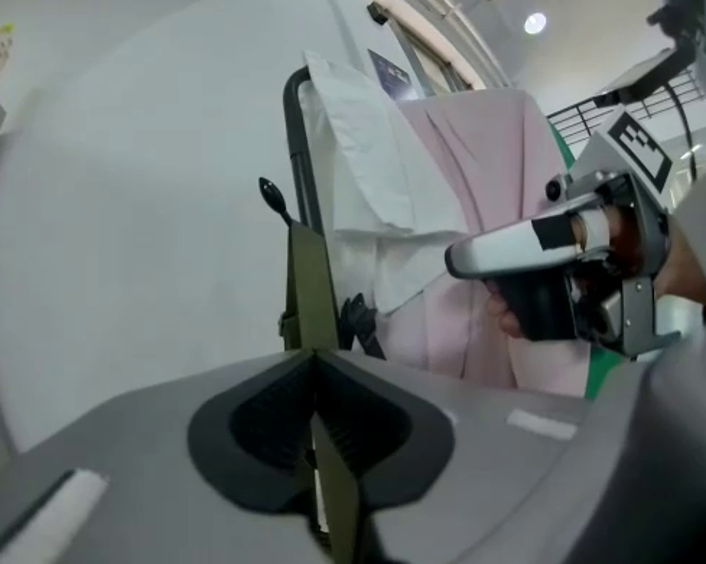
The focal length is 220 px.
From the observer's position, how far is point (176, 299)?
0.296m

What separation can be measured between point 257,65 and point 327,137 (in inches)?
19.60

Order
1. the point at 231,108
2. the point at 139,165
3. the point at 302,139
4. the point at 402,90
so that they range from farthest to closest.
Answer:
the point at 402,90 → the point at 231,108 → the point at 139,165 → the point at 302,139

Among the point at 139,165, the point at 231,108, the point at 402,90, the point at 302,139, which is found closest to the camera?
the point at 302,139

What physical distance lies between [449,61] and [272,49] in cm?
493.5

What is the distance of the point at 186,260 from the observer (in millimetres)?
306

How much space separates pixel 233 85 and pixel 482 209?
22.94 inches

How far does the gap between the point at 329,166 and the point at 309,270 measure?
12.0 centimetres

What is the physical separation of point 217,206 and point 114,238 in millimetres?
191

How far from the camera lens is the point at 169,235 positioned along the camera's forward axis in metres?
0.285

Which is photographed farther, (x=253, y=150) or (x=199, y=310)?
(x=253, y=150)

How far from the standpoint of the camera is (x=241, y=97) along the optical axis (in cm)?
35.5

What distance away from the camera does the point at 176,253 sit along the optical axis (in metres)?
0.295

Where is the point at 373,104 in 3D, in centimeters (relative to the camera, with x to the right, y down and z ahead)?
(3.5, -23.1, 23.2)

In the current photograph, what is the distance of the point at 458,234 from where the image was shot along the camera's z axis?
0.740 feet

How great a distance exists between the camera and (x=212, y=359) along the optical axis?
13.18 inches

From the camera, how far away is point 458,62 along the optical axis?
298.2cm

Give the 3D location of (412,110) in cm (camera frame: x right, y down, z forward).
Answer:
(9.2, -23.3, 24.7)

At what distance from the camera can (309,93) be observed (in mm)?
211

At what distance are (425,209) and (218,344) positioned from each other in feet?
1.275

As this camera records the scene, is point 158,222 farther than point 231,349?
No

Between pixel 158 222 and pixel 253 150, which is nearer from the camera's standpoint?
pixel 158 222

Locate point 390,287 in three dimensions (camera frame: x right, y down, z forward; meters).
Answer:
(0.049, 0.008, 0.285)
